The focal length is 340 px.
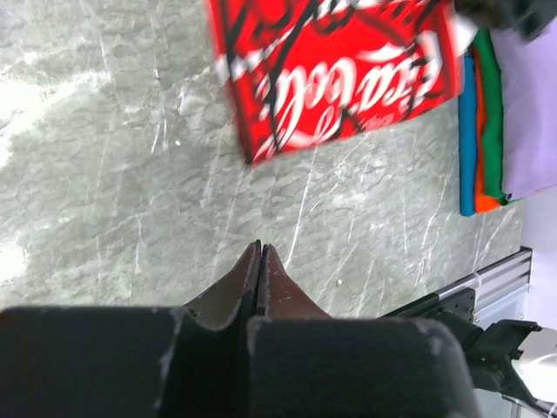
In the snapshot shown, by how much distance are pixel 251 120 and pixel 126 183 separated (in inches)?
4.73

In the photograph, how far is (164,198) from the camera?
0.289 m

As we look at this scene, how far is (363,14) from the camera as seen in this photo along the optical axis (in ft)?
0.984

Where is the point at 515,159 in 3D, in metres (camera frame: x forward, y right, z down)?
(0.410, 0.290, -0.063)

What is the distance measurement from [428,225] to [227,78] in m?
0.338

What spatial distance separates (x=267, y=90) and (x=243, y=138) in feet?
0.159

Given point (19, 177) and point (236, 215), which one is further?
point (236, 215)

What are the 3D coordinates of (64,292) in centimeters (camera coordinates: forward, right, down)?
(26.4, -16.7, 6.3)

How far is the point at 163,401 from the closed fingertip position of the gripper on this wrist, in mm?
116

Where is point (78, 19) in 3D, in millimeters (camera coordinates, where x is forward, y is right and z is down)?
(237, -140, -135)

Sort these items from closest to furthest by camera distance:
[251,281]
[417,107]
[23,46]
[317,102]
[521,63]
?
1. [251,281]
2. [23,46]
3. [317,102]
4. [417,107]
5. [521,63]

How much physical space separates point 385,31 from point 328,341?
1.110ft

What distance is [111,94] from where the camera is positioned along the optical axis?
0.256 m

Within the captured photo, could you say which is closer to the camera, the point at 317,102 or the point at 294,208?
the point at 317,102

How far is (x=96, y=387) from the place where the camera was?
0.029 m

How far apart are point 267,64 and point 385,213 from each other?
0.765 ft

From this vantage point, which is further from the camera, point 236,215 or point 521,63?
point 521,63

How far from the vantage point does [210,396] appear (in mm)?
54

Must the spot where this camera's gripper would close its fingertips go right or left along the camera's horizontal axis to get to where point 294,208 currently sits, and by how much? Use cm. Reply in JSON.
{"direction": "right", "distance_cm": 2.4}

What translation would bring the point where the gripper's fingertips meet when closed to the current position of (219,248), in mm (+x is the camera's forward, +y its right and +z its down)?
(174, -49, 18)

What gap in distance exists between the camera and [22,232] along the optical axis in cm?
24.4

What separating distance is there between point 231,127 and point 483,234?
18.20 inches

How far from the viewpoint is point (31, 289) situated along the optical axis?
253 mm

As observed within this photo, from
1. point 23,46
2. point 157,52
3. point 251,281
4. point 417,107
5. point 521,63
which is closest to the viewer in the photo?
point 251,281

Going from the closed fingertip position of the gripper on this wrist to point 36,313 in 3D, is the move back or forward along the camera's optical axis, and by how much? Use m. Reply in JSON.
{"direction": "back", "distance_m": 0.116}

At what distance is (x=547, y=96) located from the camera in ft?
1.266

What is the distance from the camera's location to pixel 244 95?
0.301 meters
